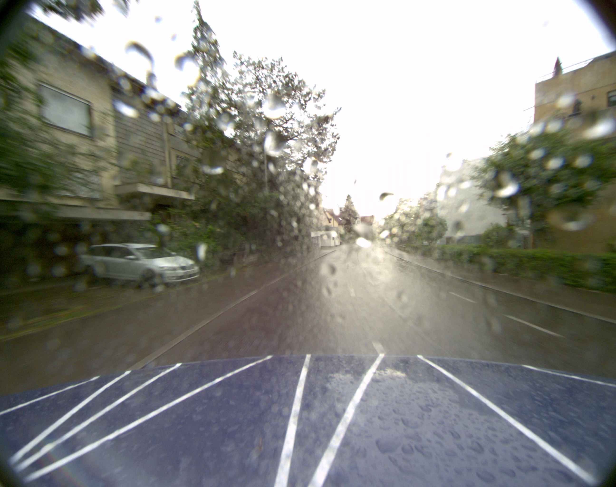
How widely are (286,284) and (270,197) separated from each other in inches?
285

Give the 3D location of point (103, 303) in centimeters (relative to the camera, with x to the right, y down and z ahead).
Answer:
(-583, 162, 612)

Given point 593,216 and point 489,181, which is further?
point 593,216

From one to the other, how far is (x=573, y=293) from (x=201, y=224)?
17.9 meters

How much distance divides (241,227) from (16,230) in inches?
370

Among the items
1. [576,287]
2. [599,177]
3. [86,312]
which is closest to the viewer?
[86,312]

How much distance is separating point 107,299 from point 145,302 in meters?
1.35

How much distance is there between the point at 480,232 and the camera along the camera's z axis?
23896mm

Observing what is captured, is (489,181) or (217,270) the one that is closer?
(489,181)

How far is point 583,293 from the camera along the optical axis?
6.01 metres

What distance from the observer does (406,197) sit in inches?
2835

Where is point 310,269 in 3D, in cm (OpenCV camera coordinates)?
(5, 145, 1360)

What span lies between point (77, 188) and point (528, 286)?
15.0 meters

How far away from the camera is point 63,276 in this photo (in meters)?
9.05

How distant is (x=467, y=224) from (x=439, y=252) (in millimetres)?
14128

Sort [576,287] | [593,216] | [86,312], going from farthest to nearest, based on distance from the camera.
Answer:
1. [593,216]
2. [576,287]
3. [86,312]

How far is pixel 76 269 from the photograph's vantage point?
26.6ft

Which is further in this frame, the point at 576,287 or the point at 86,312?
the point at 576,287

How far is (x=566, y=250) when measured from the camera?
955 cm

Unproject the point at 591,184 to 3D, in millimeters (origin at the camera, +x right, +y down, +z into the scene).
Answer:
(8824, -1929, 6761)

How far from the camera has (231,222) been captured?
14843mm

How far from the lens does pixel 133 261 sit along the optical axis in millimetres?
7562

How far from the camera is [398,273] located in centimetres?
1113
